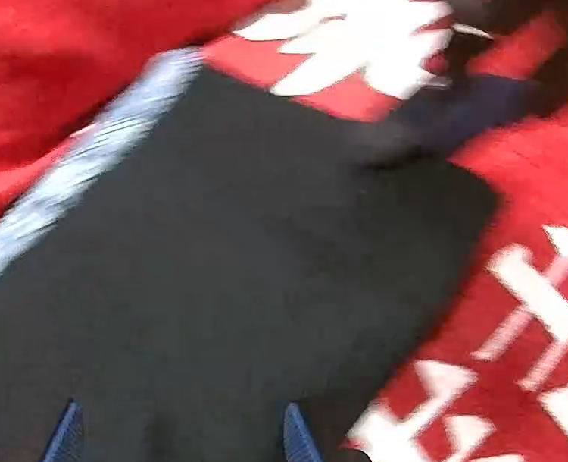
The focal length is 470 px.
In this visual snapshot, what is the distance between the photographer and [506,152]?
26.1cm

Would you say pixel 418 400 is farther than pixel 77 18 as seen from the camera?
No

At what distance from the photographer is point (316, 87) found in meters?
0.317

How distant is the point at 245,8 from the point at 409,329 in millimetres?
301

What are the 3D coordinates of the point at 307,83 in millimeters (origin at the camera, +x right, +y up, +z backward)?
(20, 103, -321)

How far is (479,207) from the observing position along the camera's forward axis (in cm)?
24.0

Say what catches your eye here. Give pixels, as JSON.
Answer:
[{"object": "pants", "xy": [195, 300]}]

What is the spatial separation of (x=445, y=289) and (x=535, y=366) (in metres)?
0.060

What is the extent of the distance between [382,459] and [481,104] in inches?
5.94

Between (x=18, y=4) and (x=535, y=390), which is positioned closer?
(x=535, y=390)

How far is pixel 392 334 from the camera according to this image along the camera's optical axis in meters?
0.206

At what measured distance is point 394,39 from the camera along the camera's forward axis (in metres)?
0.332

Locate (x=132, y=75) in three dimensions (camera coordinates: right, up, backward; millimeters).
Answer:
(-116, 127, -347)

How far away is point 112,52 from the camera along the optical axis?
31.5 cm

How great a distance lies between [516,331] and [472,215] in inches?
2.53

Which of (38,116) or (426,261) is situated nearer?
(426,261)

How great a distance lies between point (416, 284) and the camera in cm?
21.6

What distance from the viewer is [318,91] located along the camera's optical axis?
12.38 inches
